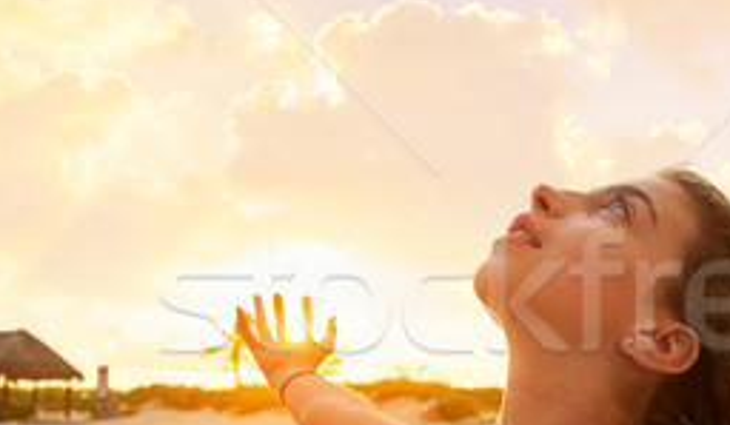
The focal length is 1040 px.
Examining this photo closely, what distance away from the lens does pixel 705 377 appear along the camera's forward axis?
1773 mm

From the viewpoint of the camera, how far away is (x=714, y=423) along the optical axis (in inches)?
69.8

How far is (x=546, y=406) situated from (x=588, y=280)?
23 cm

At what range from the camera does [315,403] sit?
2.67m

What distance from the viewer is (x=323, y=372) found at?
9.93 feet

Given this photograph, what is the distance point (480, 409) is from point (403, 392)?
12.3 feet

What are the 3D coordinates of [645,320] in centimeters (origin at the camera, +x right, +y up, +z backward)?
(48, -18, -172)

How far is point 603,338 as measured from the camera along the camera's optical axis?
175 centimetres

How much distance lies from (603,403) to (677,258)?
0.29 metres

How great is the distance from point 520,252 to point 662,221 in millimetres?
261

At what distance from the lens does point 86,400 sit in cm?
5465

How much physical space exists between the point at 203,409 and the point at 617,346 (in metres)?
31.4

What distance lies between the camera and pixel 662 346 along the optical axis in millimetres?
1706

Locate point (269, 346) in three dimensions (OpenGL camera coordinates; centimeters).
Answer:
(-26, -38, -299)

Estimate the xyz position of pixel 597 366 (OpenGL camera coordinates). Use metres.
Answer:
(0.40, -0.27, -1.75)

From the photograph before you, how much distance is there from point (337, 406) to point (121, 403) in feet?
140

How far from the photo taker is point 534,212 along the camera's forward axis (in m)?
1.93

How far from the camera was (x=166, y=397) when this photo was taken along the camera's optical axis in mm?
38227
